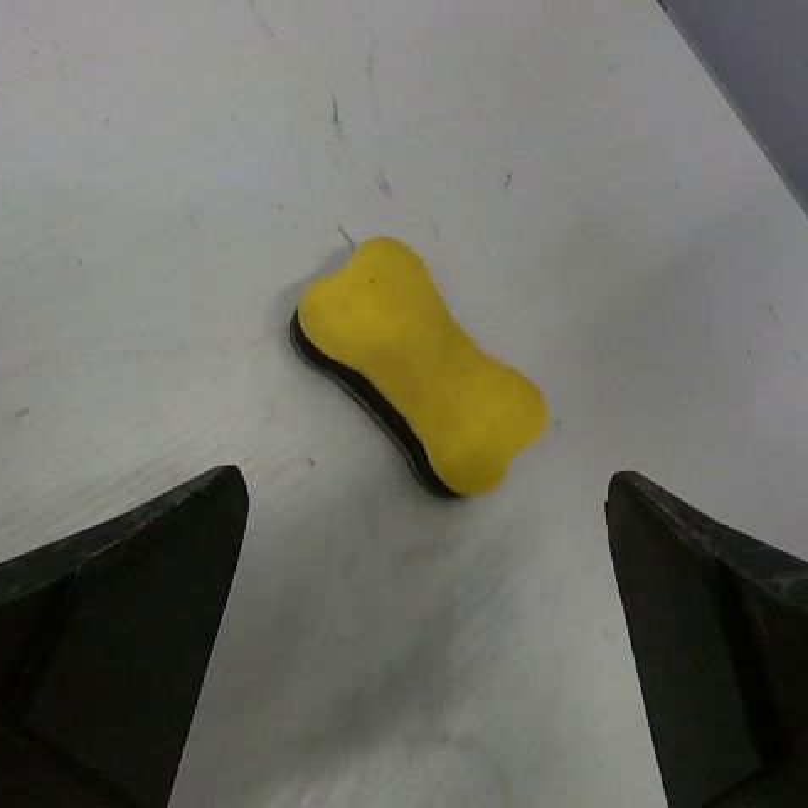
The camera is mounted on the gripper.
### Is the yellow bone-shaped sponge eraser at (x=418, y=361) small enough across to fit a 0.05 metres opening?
yes

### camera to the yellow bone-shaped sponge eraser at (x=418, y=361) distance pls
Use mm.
176 millimetres

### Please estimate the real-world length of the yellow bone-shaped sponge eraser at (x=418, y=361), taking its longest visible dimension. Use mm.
70 millimetres

